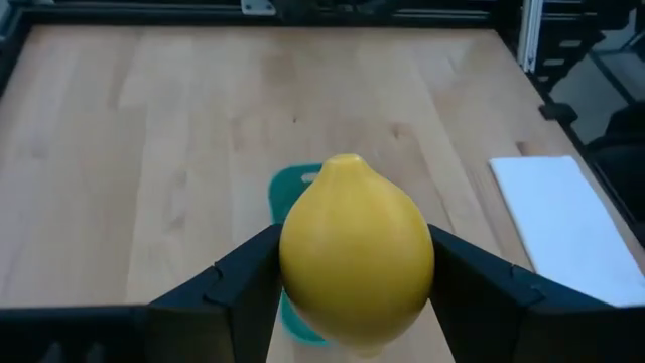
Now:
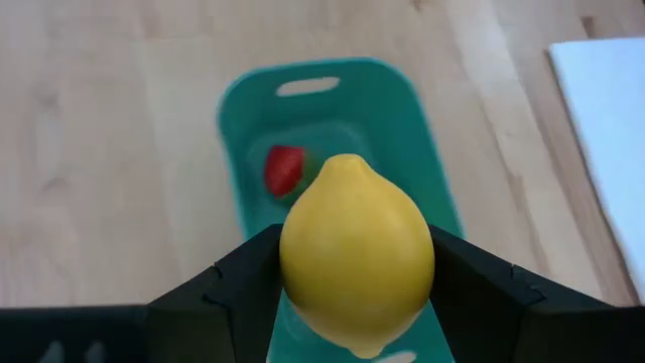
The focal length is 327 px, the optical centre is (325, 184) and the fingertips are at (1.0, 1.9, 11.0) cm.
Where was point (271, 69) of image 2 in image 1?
[299, 165]
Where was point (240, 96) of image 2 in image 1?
[280, 180]
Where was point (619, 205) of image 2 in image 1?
[548, 268]
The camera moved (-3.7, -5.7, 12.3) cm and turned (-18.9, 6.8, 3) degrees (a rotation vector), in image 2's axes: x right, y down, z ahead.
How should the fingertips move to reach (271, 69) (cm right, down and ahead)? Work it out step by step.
Same point in image 1: (299, 165)
Lens distortion: small, but the point shifts too little to triangulate reliably
Depth by eye: about 15.7 cm
Right of the camera = (x - centre x) * depth / focal length = (271 - 325) * 15.7 / 327 = -2.6 cm
Down from the camera = (y - centre y) * depth / focal length = (69 - 184) * 15.7 / 327 = -5.5 cm
Offset = (right, down, depth) - fingertips = (-2.6, -5.5, 15.7) - (1.0, 1.9, 11.0) = (-3.6, -7.4, 4.7) cm
Is that point where the fingertips would close? no
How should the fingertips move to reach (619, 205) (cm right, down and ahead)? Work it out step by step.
Same point in image 1: (548, 268)
Lens distortion: small
Corrected for the turn = (548, 268) rotated by (18.9, -6.8, -3) degrees = (492, 147)
Parallax in x = 492 - 619 = -127 px
Pixels from centre = 492 - 325 = 167 px
Depth = (focal length * move right - pixels from centre * move ahead) / parallax = (327 * (-3.7) - 167 * 12.3) / (-127) = (-1209.9 - 2054.1) / (-127) = -3264 / (-127) = 25.7 cm
Right of the camera: about 23.4 cm
Down from the camera: about 1.6 cm
Offset = (right, down, depth) - fingertips = (23.4, 1.6, 25.7) - (1.0, 1.9, 11.0) = (22.4, -0.3, 14.7) cm
Is that point where the fingertips would close? no
